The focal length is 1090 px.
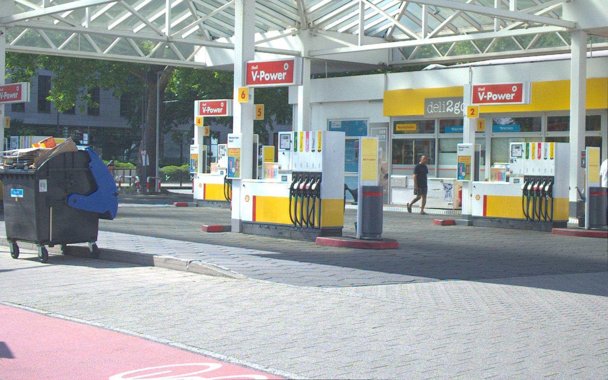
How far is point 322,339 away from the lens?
28.2ft

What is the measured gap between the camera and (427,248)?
1844 cm

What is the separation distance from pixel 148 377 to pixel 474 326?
10.1ft

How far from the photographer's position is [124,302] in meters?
10.6

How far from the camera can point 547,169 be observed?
77.9 ft

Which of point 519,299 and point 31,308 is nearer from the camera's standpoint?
point 31,308

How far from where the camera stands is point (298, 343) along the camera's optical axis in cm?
845

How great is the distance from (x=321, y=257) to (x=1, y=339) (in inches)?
310

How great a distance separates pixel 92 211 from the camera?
1430 cm

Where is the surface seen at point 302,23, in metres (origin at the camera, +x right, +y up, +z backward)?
(0.01, 5.39, -36.17)

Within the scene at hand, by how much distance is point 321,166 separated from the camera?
1921 centimetres

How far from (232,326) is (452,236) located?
518 inches

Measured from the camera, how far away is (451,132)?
33.0 m

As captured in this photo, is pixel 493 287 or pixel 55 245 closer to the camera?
pixel 493 287

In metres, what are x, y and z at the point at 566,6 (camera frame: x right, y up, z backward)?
(7.02, 4.73, -28.78)

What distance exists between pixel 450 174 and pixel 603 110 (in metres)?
5.59

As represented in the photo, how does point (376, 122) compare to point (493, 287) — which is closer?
point (493, 287)

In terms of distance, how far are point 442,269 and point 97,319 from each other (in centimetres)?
639

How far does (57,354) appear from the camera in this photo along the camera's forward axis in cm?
820

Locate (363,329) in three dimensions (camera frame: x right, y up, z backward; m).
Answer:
(0.51, -1.19, -9.05)

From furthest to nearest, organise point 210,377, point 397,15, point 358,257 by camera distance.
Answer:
point 397,15, point 358,257, point 210,377

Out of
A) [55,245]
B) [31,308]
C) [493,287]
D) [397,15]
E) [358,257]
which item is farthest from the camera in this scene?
[397,15]

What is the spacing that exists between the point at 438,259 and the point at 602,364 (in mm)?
8914
